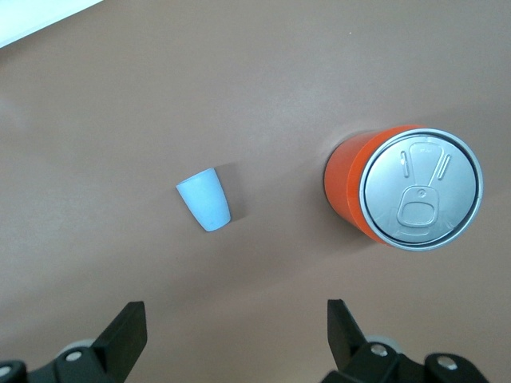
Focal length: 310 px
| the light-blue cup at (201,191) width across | 70 mm |
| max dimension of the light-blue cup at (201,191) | 110 mm |
